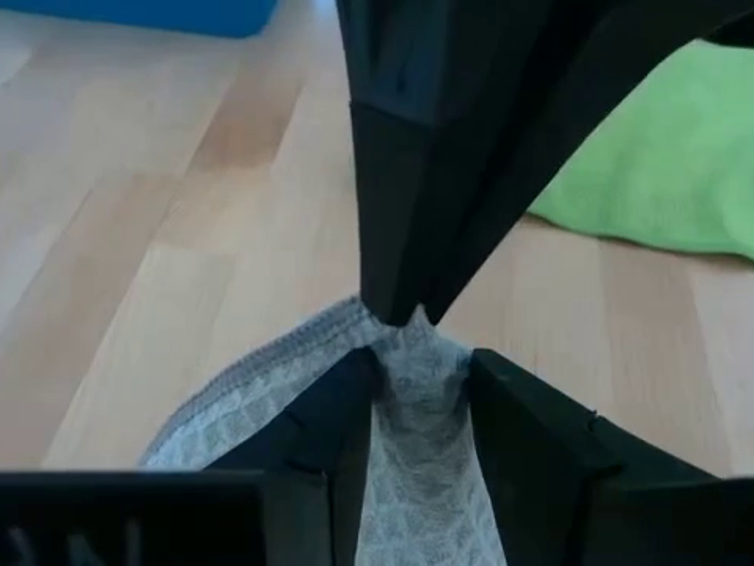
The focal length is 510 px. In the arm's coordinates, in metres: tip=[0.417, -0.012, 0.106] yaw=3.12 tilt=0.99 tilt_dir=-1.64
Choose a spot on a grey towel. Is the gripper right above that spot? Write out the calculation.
Grey towel: at (428, 525)
Spot straight below the gripper: (421, 376)
Gap right in the image ~ 0.005 m
Gap up in the image ~ -0.024 m
Image right, in the arm's axes = (cos(yaw), sin(yaw)) = (cos(3.12), sin(3.12)) = (-1.000, 0.022)
Image up, in the arm's axes = (-sin(yaw), cos(yaw)) = (-0.022, -1.000)
Move = gap right * image right + gap up * image up = 0.005 * (-1.000, 0.022) + (-0.024) * (-0.022, -1.000) = (-0.004, 0.024) m
New position = tip + move = (0.417, -0.012) + (-0.004, 0.024) = (0.413, 0.012) m
Distance to move = sqrt((-0.004)**2 + 0.024**2) = 0.024 m
Lined up (within 0.02 m)? 0.024 >= 0.02, so no
